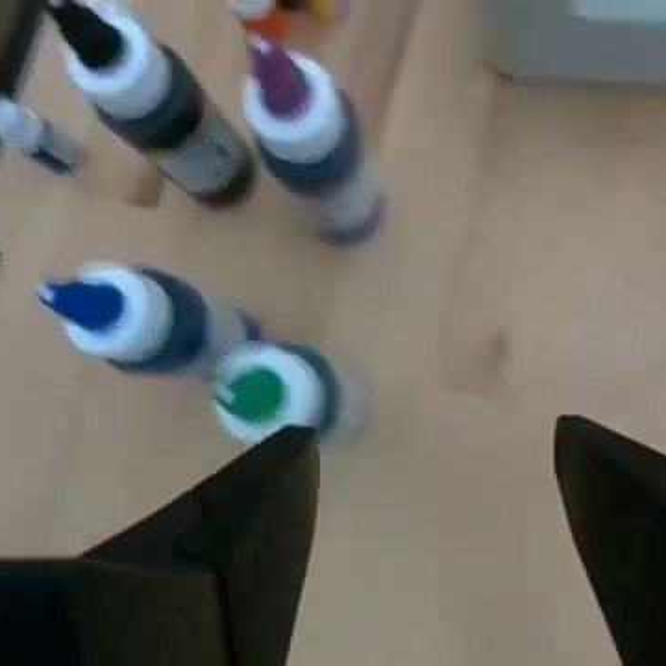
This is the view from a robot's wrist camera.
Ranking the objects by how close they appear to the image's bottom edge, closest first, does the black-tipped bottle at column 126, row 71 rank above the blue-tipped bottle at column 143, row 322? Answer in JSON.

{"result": "no"}

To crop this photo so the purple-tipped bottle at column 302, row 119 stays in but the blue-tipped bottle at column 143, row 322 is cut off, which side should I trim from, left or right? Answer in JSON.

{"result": "left"}

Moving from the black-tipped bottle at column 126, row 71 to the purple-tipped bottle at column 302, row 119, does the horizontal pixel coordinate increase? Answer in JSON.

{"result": "yes"}

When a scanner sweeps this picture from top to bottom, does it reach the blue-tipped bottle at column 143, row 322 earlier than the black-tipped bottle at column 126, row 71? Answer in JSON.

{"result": "no"}

